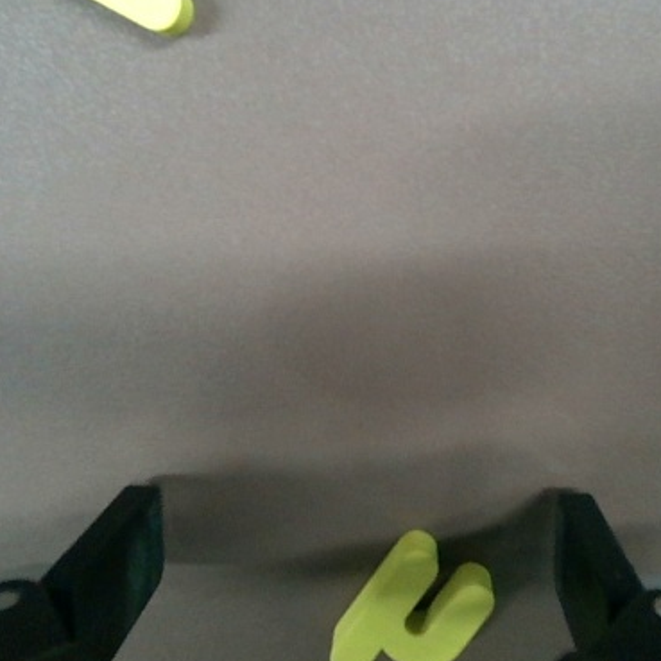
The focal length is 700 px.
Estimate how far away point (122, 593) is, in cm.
13.1
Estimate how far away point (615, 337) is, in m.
0.134
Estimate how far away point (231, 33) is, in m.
0.122
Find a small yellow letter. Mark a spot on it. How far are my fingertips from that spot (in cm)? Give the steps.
Where the fingertips would meet: pixel (359, 528), depth ≈ 16.4 cm
Small yellow letter: pixel (405, 608), depth ≈ 13.9 cm
Forward = object depth − fingertip depth = 13.9 − 16.4 = -2.5 cm
Right of the fingertips ≈ 1.1 cm
Down from the fingertips ≈ 0.7 cm
Straight-line distance = √(forward² + right² + down²) = √((-2.5)² + 1.1² + 0.7²) = 2.8 cm
